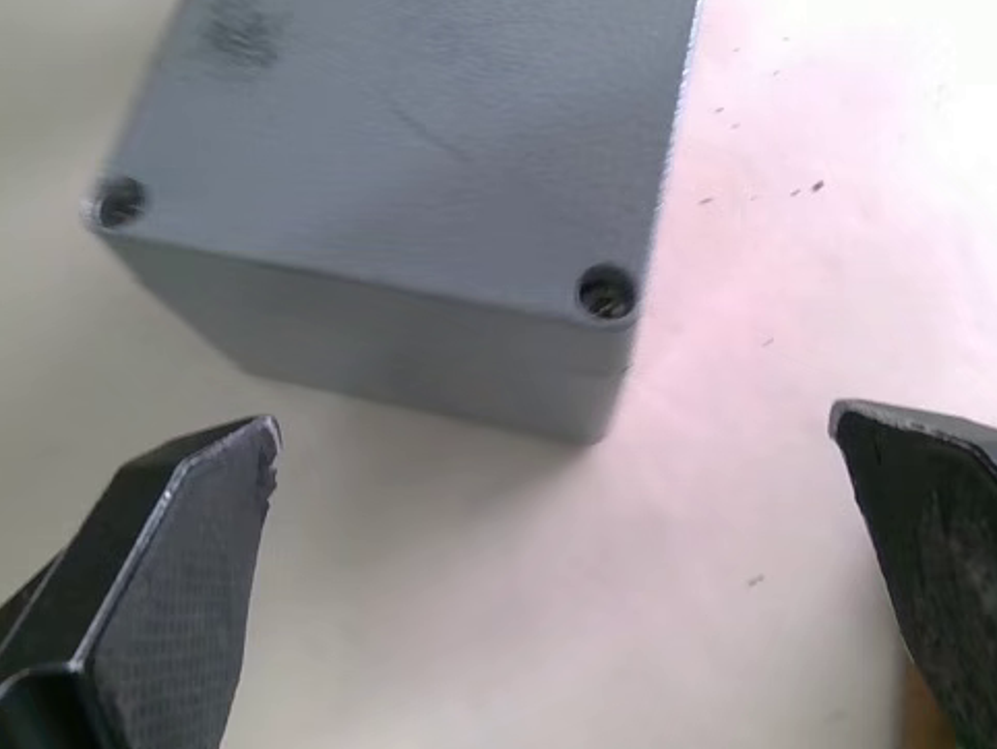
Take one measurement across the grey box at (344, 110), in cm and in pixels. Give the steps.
True span ≈ 7.4 cm
Opposite edges: (151, 70), (663, 177)
Span in pixels = √((663 - 151)² + (177 - 70)²) = 523 px
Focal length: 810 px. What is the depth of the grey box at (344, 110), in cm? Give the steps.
Depth = focal length × true span / span in pixels = 810 × 7.4 / 523 = 11.5 cm
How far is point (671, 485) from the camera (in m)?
0.15
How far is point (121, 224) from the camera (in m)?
0.11
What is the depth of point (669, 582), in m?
0.14
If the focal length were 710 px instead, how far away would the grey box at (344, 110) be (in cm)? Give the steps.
Depth = focal length × true span / span in pixels = 710 × 7.4 / 523 = 10.0 cm
